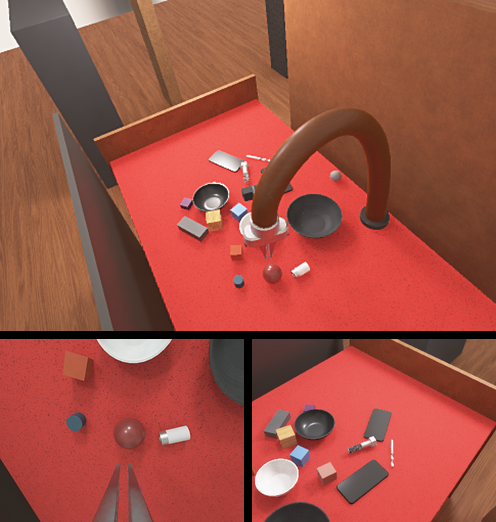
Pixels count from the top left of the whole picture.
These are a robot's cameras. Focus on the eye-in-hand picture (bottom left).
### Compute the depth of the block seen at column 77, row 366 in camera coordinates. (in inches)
8.4 inches

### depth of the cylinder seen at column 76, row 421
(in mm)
253 millimeters

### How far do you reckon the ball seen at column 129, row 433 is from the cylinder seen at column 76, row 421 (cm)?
9.9 centimeters

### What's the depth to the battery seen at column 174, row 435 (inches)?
9.9 inches

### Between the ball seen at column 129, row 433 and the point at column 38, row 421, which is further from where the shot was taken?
The point at column 38, row 421

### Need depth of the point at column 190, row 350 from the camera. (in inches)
8.9 inches

